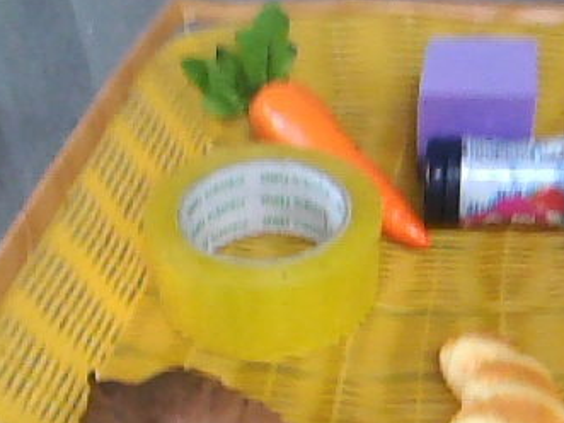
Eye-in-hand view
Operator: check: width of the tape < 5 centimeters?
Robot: No.
